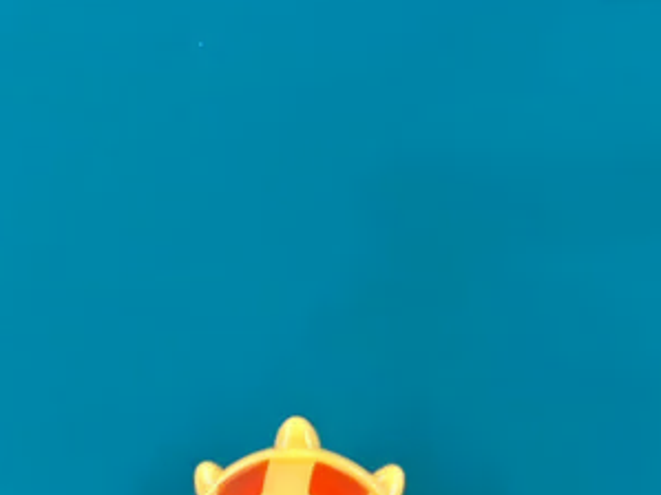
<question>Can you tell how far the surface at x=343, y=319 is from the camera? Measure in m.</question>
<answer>about 0.330m</answer>
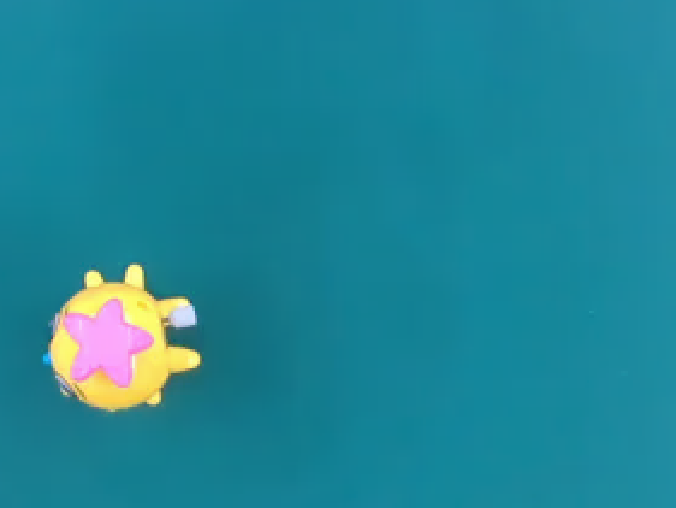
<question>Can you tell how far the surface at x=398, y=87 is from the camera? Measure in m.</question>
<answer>about 0.458m</answer>
